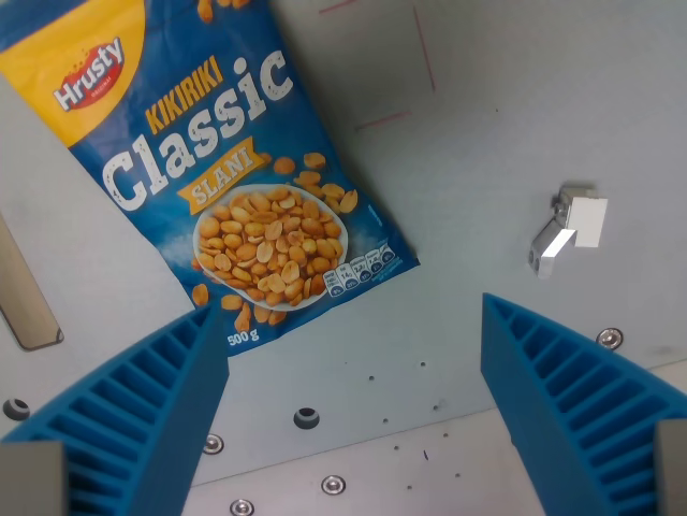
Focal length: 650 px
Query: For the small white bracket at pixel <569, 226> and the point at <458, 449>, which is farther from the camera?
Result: the point at <458, 449>
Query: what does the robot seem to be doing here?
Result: it looks like the open gripper is over the table, maybe about to pick up the snack bag.
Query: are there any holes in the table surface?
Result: yes, there are several small holes in it.
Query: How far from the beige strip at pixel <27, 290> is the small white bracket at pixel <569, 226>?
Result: 338 mm
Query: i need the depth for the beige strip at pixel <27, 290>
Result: 418 mm
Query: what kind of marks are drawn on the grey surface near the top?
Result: there are a few thin, straight red lines on it.
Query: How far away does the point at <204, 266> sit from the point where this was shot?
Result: 384 mm
